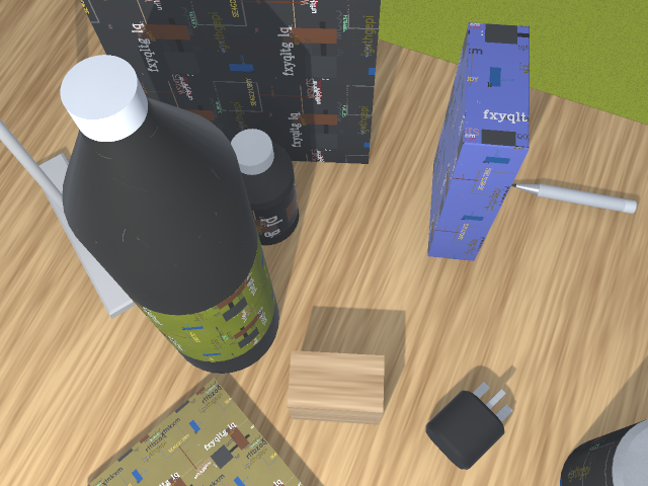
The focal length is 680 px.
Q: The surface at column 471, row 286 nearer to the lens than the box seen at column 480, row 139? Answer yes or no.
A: No
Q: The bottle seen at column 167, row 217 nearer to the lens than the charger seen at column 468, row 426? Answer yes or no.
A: Yes
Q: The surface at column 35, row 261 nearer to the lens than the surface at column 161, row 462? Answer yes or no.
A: No
